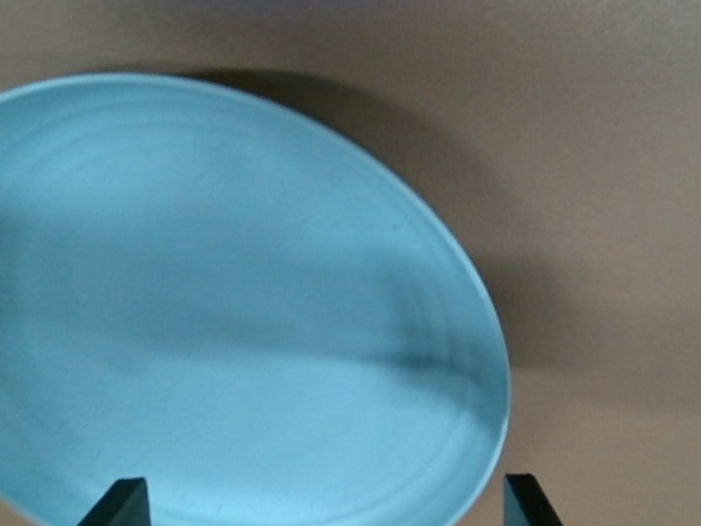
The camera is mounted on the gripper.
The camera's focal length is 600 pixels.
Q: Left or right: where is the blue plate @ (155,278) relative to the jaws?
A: Left
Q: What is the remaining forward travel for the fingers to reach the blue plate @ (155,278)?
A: 34 millimeters
